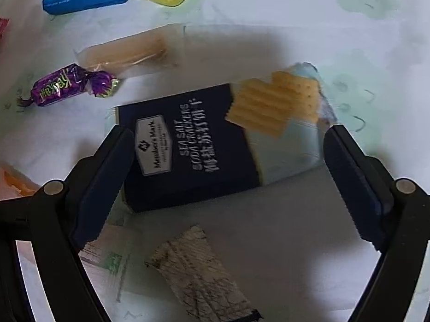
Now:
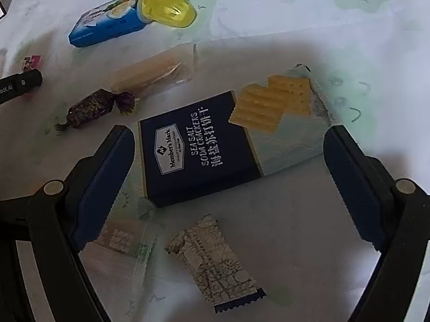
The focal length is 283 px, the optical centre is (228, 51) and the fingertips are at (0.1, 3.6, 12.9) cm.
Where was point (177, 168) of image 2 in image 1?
[163, 169]
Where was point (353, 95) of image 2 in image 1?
[357, 103]
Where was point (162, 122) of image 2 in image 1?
[145, 111]
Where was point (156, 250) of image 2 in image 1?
[132, 262]
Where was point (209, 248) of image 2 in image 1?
[199, 266]
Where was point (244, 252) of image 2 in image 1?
[237, 268]
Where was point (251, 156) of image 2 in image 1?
[251, 162]
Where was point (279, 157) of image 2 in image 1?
[283, 166]
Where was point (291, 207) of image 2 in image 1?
[290, 221]
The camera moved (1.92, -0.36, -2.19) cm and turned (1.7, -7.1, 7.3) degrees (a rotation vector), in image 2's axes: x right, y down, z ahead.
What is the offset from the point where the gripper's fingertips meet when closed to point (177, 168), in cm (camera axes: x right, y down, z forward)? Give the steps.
Same point in image 1: (163, 169)
Lens distortion: large, but it mostly cancels out here
Without the rotation = (163, 169) rotated by (-1.7, 7.1, -7.3) degrees = (214, 182)
Parallax in x = 214 - 177 = 37 px
Pixels from centre = 214 - 228 = -14 px
Depth = (focal length * move right - pixels from centre * move ahead) / parallax = (283 * 1.92 - (-14) * (-2.19)) / 37 = (543.36 - 30.66) / 37 = 512.7 / 37 = 13.9 cm
Right of the camera ≈ -2.7 cm
Down from the camera ≈ 6.1 cm
From the fingertips = (right, down, depth) - fingertips = (-2.7, 6.1, 13.9) - (0.1, 3.6, 12.9) = (-2.8, 2.5, 1.0) cm
Is that point where the fingertips would close? no
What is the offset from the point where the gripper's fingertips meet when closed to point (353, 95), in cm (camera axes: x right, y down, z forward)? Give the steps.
Same point in image 1: (357, 103)
Lens distortion: large, but it mostly cancels out here
Without the rotation = (357, 103) rotated by (-1.7, 7.1, -7.3) degrees = (410, 95)
Parallax in x = 410 - 353 = 57 px
Pixels from centre = 410 - 228 = 182 px
Depth = (focal length * move right - pixels from centre * move ahead) / parallax = (283 * 1.92 - 182 * (-2.19)) / 57 = (543.36 - (-398.58)) / 57 = 941.94 / 57 = 16.5 cm
Right of the camera ≈ 7.9 cm
Down from the camera ≈ 2.8 cm
From the fingertips = (right, down, depth) - fingertips = (7.9, 2.8, 16.5) - (0.1, 3.6, 12.9) = (7.8, -0.8, 3.6) cm
Is that point where the fingertips would close? no
